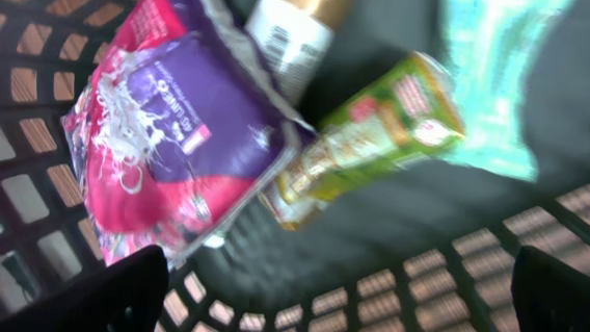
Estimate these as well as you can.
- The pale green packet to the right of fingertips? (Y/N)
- Y
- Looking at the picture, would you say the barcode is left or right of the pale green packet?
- Left
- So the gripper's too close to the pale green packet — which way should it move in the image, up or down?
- Down
